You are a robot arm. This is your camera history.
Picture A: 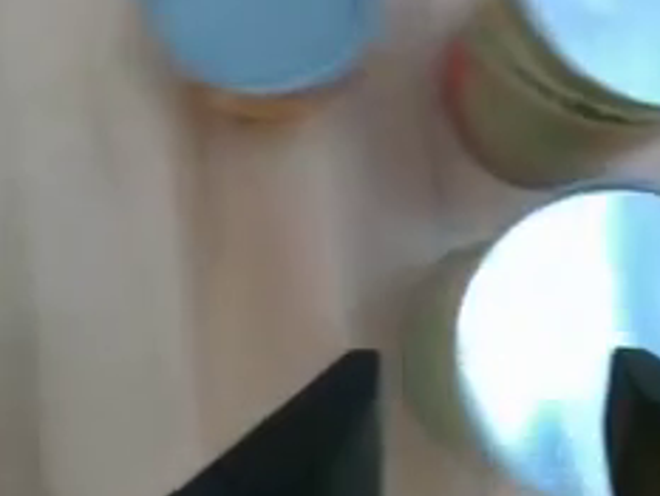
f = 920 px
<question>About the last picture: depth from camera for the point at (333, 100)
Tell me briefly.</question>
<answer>Estimated at 0.274 meters.</answer>
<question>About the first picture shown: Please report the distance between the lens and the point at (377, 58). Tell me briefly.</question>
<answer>It's roughly 0.276 meters from the lens.</answer>
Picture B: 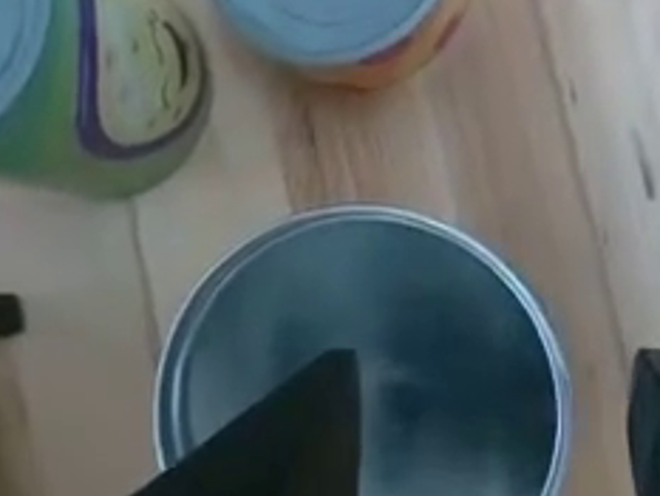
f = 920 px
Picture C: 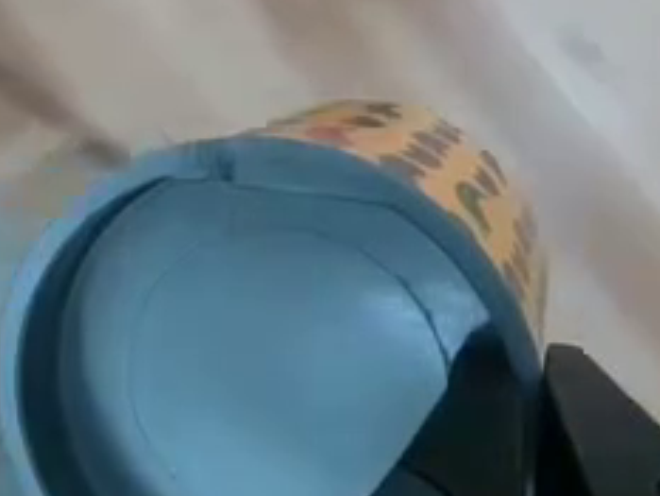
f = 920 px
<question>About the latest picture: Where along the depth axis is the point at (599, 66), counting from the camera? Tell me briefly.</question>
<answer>I'd say 0.386 meters.</answer>
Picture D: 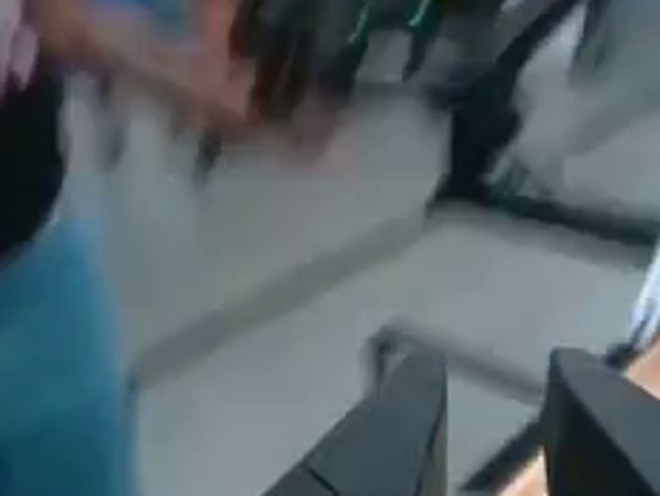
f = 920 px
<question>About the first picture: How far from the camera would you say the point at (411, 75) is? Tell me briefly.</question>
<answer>About 0.276 meters from the camera.</answer>
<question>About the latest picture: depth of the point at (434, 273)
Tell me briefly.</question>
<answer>It's about 2.403 meters away.</answer>
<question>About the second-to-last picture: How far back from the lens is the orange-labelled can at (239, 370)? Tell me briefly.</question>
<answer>0.123 meters.</answer>
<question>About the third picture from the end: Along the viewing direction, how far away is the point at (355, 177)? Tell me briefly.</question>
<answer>Depth: 0.249 meters.</answer>
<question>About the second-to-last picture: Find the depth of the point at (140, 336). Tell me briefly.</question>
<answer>The camera is 0.124 meters from the point at (140, 336).</answer>
